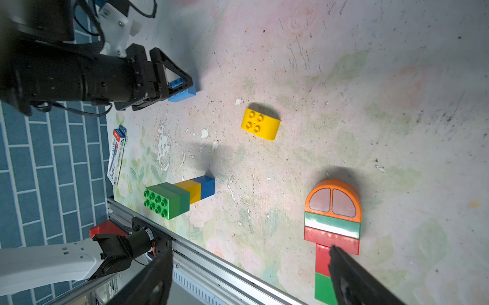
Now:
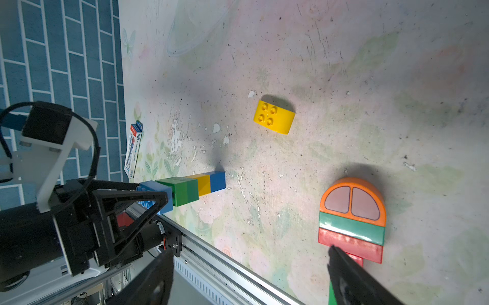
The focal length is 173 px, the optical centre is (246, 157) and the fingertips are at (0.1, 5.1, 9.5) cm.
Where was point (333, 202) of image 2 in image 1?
[316, 202]
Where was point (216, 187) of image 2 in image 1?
[206, 194]
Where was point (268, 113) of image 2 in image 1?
[255, 121]
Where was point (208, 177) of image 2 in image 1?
[199, 185]
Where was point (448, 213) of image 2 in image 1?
[411, 207]
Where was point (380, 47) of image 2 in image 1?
[353, 63]
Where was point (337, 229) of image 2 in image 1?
[320, 226]
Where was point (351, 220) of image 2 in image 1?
[332, 218]
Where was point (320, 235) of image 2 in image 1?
[305, 233]
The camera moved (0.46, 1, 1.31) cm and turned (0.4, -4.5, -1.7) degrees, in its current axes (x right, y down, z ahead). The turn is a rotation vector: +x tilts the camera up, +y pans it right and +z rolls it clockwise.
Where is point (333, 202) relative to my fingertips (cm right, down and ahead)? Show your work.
In image 1: (316, 202)
Lens distortion: small
Without the rotation = (316, 202) rotated by (-0.4, 4.5, 1.7) degrees = (331, 207)
Shift in y = 207 − 202 = 5 px, too small to triangulate
Estimated depth ≈ 19.6 cm
Right of the camera ≈ 9.8 cm
Down from the camera ≈ 4.7 cm
From the fingertips = (right, down, depth) − fingertips = (9.8, 4.7, 19.6) − (0.1, 5.1, 9.5) = (9.7, -0.4, 10.1) cm
Between the fingers? no
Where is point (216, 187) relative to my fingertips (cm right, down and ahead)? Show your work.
In image 1: (206, 194)
Lens distortion: small
Without the rotation = (206, 194) rotated by (-0.4, 4.5, 1.7) degrees = (219, 194)
Shift in y = 194 − 187 = 7 px, too small to triangulate
Estimated depth ≈ 32.4 cm
Right of the camera ≈ -5.6 cm
Down from the camera ≈ 5.3 cm
From the fingertips = (right, down, depth) − fingertips = (-5.6, 5.3, 32.4) − (0.1, 5.1, 9.5) = (-5.7, 0.2, 22.9) cm
Between the fingers? no
